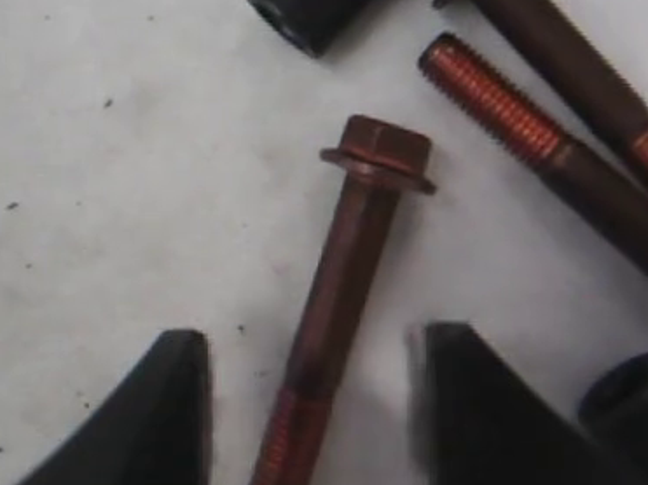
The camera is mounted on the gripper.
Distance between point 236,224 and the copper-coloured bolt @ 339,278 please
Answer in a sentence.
In the real scene, point 236,224 and the copper-coloured bolt @ 339,278 are separated by 0.9 inches, point to point.
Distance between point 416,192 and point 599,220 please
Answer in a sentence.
In the real scene, point 416,192 and point 599,220 are separated by 1.2 inches, point to point.
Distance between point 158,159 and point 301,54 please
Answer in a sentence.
In the real scene, point 158,159 and point 301,54 are separated by 1.3 inches, point to point.
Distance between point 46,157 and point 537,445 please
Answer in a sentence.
In the real scene, point 46,157 and point 537,445 are separated by 4.1 inches, point to point.
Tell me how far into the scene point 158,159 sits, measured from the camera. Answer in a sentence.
The range from the camera to point 158,159 is 6.0 inches.
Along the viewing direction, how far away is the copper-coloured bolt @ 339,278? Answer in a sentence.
From the look of it, the copper-coloured bolt @ 339,278 is 5.7 inches from the camera.
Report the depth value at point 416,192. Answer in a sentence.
The distance between the lens and point 416,192 is 6.0 inches.
